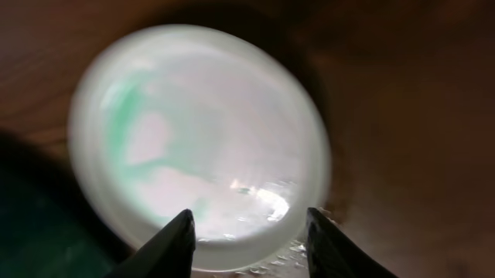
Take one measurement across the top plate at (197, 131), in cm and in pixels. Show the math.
True span ~ 21.8 cm
Edge pixels: (91, 64), (301, 231)
Apparent span = sqrt((301 - 91)**2 + (231 - 64)**2) = 268 px
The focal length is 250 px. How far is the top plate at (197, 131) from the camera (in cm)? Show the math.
Distance = focal length * true span / apparent span = 250 * 21.8 / 268 = 20.3 cm
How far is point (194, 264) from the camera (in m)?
0.21
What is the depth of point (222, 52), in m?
0.17
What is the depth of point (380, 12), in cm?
16.3
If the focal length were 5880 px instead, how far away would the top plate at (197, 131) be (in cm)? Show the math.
Distance = focal length * true span / apparent span = 5880 * 21.8 / 268 = 478.3 cm
